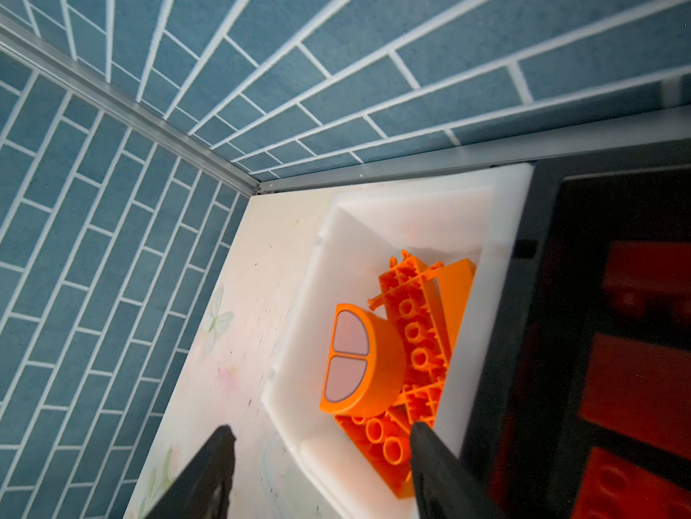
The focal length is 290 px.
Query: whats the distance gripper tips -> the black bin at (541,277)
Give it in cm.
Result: 9.2 cm from the fingertips.
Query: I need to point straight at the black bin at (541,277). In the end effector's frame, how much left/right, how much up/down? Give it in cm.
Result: Go 7.9 cm right and 4.0 cm up.
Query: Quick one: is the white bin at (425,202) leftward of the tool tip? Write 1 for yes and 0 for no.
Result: 0
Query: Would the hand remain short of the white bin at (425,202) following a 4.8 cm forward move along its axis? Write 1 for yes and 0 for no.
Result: 1
